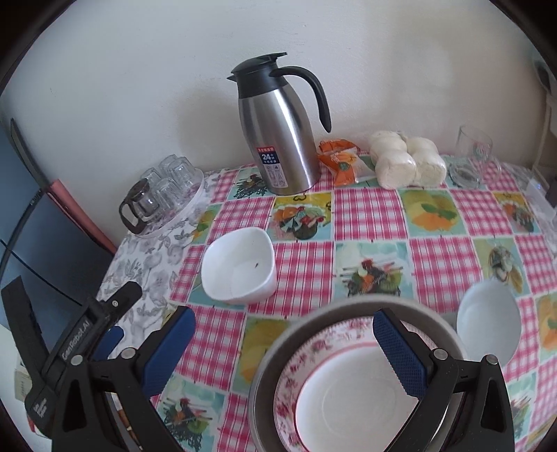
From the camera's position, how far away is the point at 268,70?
25.5 centimetres

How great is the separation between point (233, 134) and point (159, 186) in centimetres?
23.6

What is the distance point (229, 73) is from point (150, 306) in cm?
54.4

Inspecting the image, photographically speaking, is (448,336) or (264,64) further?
(264,64)

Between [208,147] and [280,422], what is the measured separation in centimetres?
64.2

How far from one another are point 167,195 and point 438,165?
59.6 cm

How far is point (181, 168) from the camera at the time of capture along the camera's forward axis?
50.1cm

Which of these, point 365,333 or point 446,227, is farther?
point 446,227

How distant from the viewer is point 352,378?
7.56 inches

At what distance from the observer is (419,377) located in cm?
5.9

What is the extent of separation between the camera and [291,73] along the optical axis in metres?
0.256

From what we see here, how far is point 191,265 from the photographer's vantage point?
0.393m

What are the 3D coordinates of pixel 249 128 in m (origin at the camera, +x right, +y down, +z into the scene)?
(-0.059, -0.206, 0.336)

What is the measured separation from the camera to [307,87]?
38.0 cm

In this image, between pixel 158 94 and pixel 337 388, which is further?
pixel 158 94

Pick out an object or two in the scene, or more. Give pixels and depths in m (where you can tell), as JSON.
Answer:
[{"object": "metal basin", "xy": [275, 351], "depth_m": 0.204}, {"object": "steel thermos", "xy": [282, 136], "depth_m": 0.334}, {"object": "white plate", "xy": [352, 400], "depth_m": 0.177}, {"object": "squarish white bowl", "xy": [240, 268], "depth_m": 0.353}, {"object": "smaller white bowl", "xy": [489, 322]}, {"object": "checked tablecloth", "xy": [369, 209], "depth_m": 0.350}]

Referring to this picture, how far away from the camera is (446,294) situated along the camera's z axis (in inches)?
9.07

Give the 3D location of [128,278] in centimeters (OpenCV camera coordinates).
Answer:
(-38.7, 8.3, 43.4)
